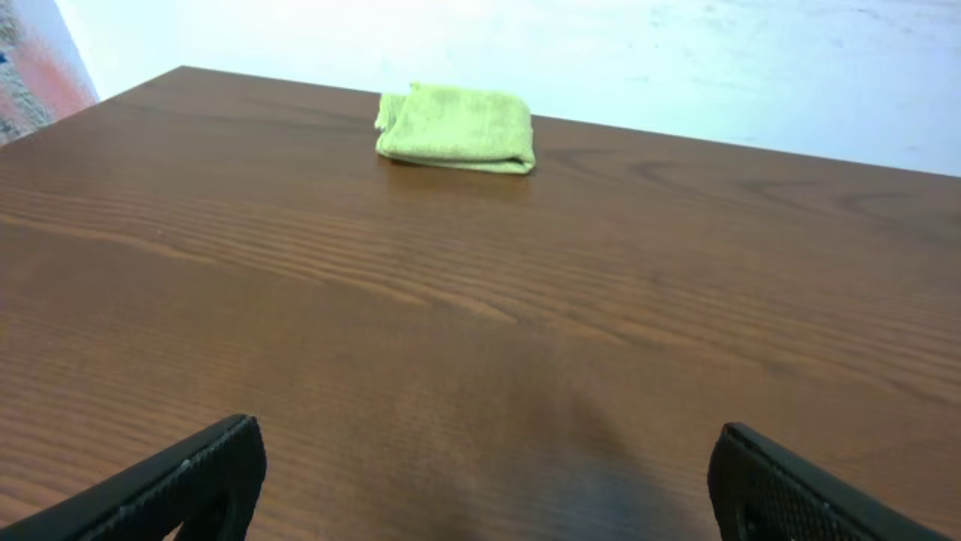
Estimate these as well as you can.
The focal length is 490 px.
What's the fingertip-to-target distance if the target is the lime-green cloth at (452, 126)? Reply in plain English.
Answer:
It's 417 millimetres.
